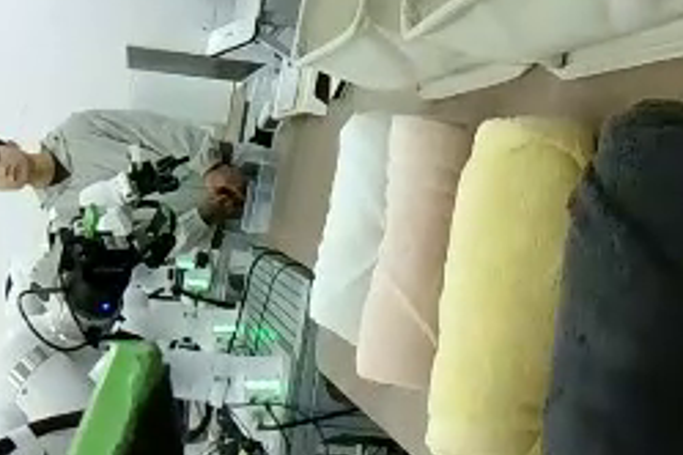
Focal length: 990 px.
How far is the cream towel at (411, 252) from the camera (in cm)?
76.8
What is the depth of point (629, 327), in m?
0.413
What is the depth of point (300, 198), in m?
2.393
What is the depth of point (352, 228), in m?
0.905
